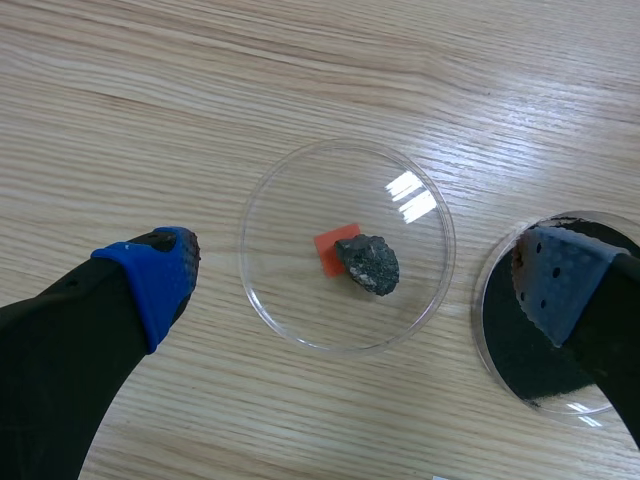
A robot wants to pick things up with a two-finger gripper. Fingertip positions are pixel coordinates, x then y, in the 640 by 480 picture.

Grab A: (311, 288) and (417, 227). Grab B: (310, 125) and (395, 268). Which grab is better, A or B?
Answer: A

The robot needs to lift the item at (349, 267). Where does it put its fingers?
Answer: [[324, 286], [409, 239]]

